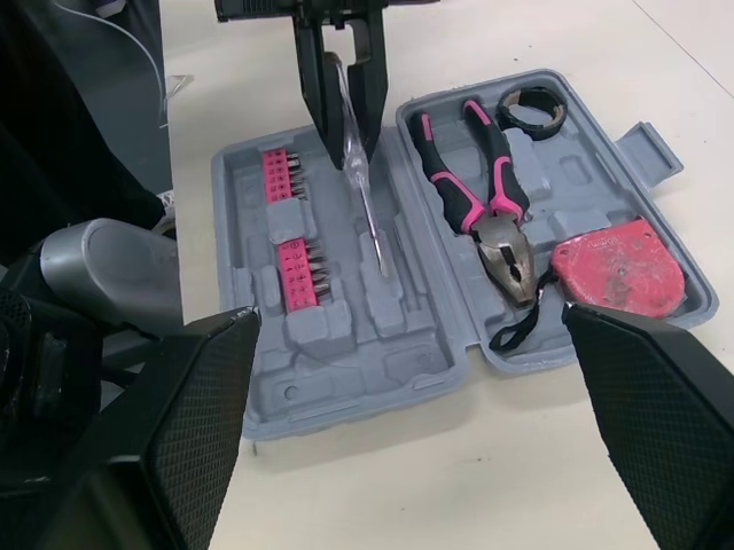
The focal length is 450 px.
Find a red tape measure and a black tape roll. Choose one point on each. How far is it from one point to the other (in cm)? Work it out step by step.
Red tape measure: at (618, 269), depth ~ 23.1 cm
Black tape roll: at (529, 110), depth ~ 31.0 cm
Offset in the image plane ~ 11.2 cm
Depth offset = 31.0 - 23.1 = 7.9 cm
Total distance = sqrt(offset in the image plane**2 + depth offset**2) = sqrt(11.2**2 + 7.9**2) = 13.7 cm
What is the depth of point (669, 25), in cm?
35.8
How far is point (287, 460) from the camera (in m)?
0.220
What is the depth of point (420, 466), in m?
0.212
